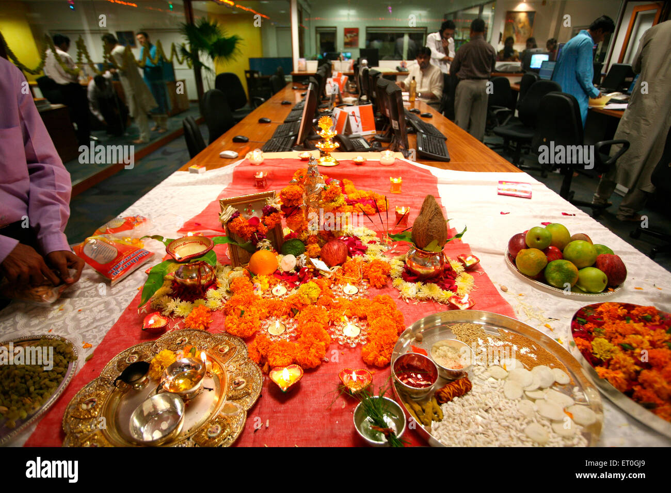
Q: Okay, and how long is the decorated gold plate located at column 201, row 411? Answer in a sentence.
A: I'd say 32.9 centimeters.
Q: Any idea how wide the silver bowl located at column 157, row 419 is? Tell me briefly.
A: Maybe 9.6 centimeters.
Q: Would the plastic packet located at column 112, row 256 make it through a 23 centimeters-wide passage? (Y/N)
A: Y
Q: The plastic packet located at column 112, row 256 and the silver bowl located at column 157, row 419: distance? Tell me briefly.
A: Estimated: 49.8 centimeters.
